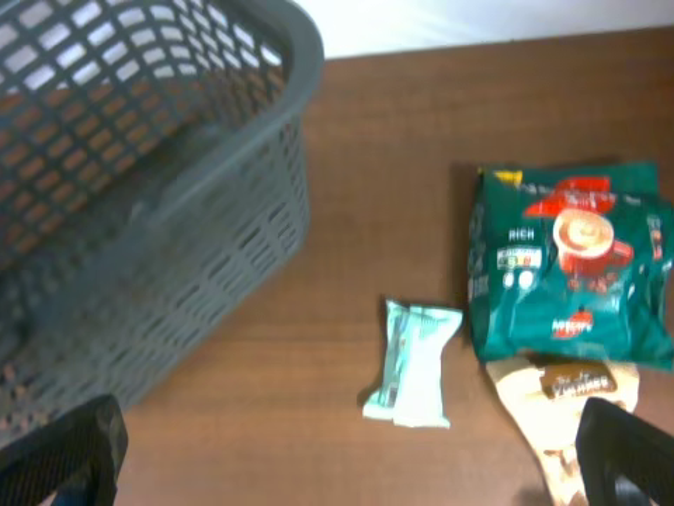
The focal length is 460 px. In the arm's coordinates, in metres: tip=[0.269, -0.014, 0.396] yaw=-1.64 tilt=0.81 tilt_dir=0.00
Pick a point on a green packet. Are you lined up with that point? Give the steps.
Green packet: pixel (573, 250)
Spot straight below the gripper: (379, 430)
Offset right in the image ≈ 0.192 m
Offset up in the image ≈ 0.164 m
Image right, in the arm's axes = (cos(yaw), sin(yaw)) = (cos(-1.64), sin(-1.64)) = (-0.069, -0.998)
Image up, in the arm's axes = (-sin(yaw), cos(yaw)) = (0.998, -0.069)
Move = offset right · image right + offset up · image up = 0.192 · (-0.069, -0.998) + 0.164 · (0.998, -0.069) = (0.150, -0.203) m
Target = tip + move = (0.269, -0.014) + (0.150, -0.203) = (0.419, -0.217) m
Distance to move = √(0.150² + (-0.203)²) = 0.252 m
Lined up (within 0.02 m)? 0.252 ≥ 0.02, so no
